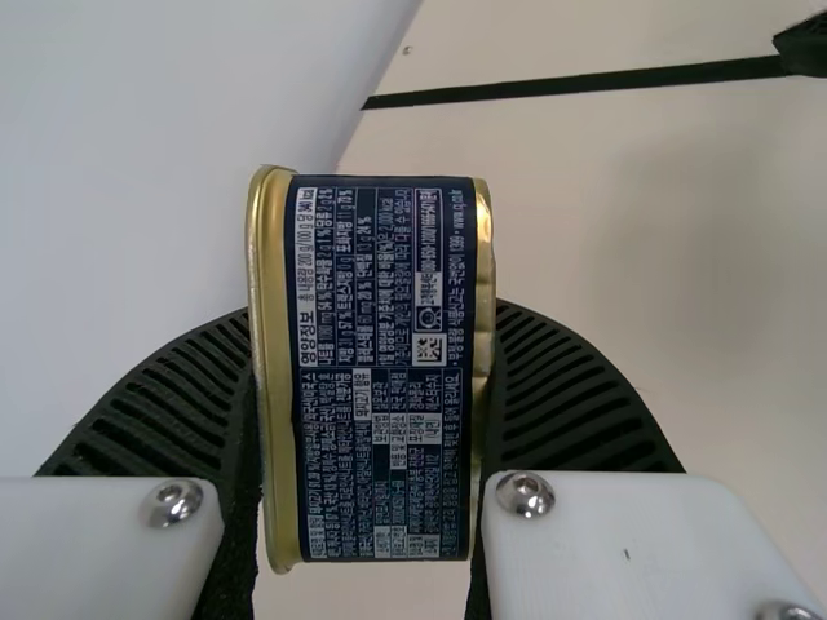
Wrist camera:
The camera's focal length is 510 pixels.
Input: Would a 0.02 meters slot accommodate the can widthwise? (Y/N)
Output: N.
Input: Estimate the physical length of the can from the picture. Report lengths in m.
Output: 0.080 meters.
